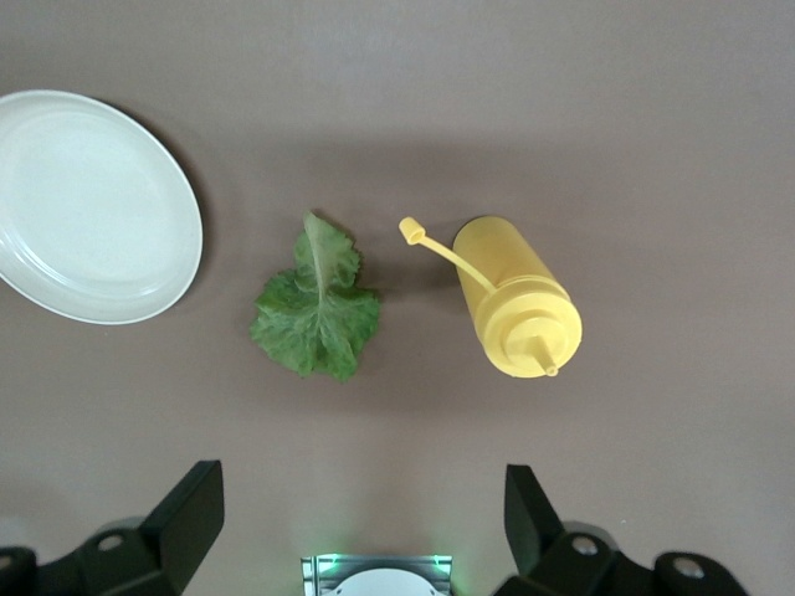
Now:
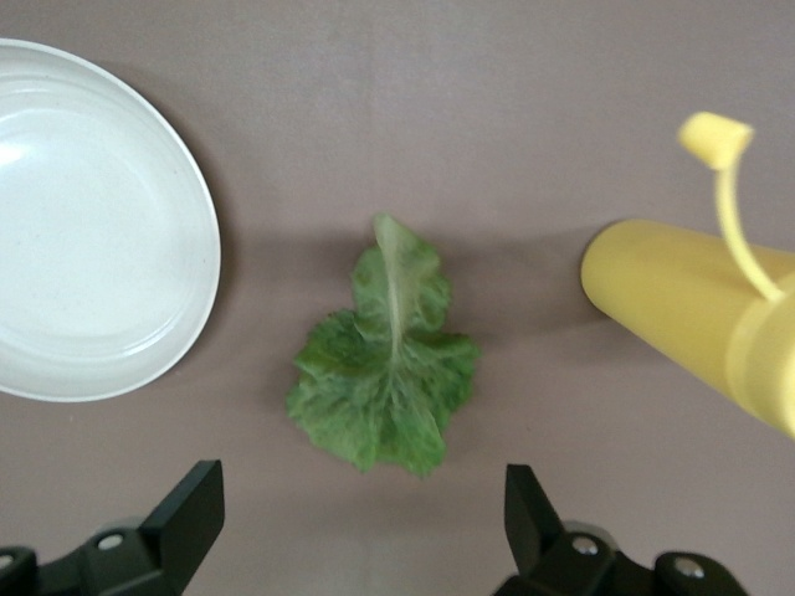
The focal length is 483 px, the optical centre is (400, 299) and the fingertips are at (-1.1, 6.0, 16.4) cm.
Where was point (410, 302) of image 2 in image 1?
[329, 268]
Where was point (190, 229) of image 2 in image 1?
[181, 213]
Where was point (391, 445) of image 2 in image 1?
[324, 361]
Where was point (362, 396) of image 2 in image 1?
[299, 328]
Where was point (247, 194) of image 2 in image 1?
[220, 191]
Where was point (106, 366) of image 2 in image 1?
[129, 301]
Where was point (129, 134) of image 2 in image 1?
[136, 148]
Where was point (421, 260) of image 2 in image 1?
[336, 242]
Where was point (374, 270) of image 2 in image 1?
[306, 246]
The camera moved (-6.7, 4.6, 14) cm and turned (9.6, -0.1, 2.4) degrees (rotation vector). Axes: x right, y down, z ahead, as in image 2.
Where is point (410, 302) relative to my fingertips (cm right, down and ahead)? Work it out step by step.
Match in image 1: (329, 268)
Lens distortion: small
Corrected for the turn = (329, 268) rotated by (-9.6, 0.1, -2.4) degrees = (330, 352)
Shift in x = 330 - 410 = -80 px
Pixels from centre = 330 - 400 = -70 px
Depth = (focal length × move right - pixels from centre × move ahead) / shift = (483 × (-6.7) - (-70) × 14) / (-80) = (-3236.1 - (-980)) / (-80) = -2256.1 / (-80) = 28.2 cm
Right of the camera = (x - centre x) × depth / focal length = (410 - 400) × 28.2 / 483 = 0.6 cm
Down from the camera = (y - centre y) × depth / focal length = (302 - 299) × 28.2 / 483 = 0.2 cm
Offset = (right, down, depth) - fingertips = (0.6, 0.2, 28.2) - (-1.1, 6.0, 16.4) = (1.7, -5.8, 11.8) cm
Is that point where the fingertips would close? no
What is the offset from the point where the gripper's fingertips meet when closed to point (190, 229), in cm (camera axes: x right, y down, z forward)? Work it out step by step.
Match in image 1: (181, 213)
Lens distortion: small
Corrected for the turn = (181, 213) rotated by (-9.6, 0.1, -2.4) degrees = (183, 304)
Shift in y = 304 - 229 = 75 px
Pixels from centre = 304 - 299 = 5 px
Depth = (focal length × move down - pixels from centre × move ahead) / shift = (483 × 4.6 - 5 × 14) / 75 = (2221.8 - 70) / 75 = 2151.8 / 75 = 28.7 cm
Right of the camera ≈ -12.6 cm
Down from the camera ≈ -4.3 cm
Offset = (right, down, depth) - fingertips = (-12.6, -4.3, 28.7) - (-1.1, 6.0, 16.4) = (-11.5, -10.3, 12.3) cm
Is that point where the fingertips would close? no
